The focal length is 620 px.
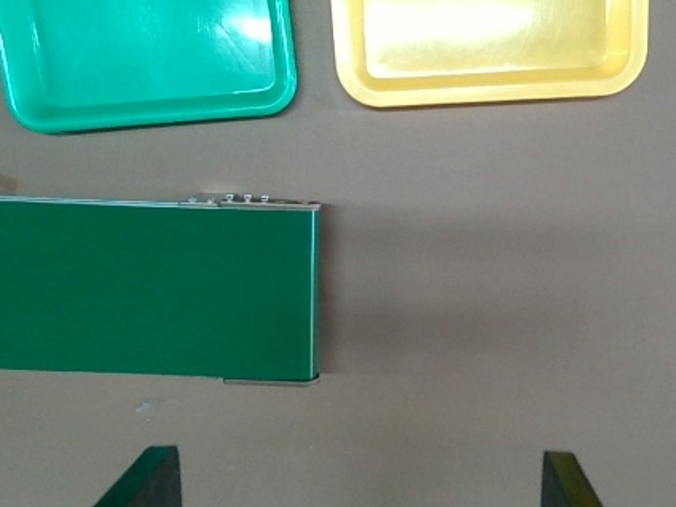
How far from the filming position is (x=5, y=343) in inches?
22.11

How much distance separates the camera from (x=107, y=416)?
2.120ft

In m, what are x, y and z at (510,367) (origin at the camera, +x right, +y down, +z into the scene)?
(0.169, 0.111, 0.588)

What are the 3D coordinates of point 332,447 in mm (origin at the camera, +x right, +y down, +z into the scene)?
(-4, 195, 628)

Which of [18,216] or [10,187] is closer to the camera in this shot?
[18,216]

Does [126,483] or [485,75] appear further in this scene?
[485,75]

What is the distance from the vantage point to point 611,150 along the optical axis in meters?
0.53

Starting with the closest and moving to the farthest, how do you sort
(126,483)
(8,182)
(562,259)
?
1. (126,483)
2. (562,259)
3. (8,182)

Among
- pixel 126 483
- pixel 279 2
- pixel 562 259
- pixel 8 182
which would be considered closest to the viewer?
pixel 126 483

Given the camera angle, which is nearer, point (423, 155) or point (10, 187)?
point (423, 155)

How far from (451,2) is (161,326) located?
37.3 centimetres

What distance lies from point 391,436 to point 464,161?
281 millimetres

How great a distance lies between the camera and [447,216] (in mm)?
563

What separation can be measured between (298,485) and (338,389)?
0.11 m

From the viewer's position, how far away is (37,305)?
551 mm

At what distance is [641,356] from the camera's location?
572 mm

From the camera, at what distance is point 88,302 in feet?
1.79

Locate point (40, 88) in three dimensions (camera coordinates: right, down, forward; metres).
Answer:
(-0.263, -0.148, 0.577)

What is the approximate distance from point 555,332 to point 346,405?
0.22m

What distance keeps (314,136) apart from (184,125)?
4.65 inches

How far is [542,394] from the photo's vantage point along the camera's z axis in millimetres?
591

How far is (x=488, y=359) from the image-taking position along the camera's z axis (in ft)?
1.93

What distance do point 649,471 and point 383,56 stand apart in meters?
0.49
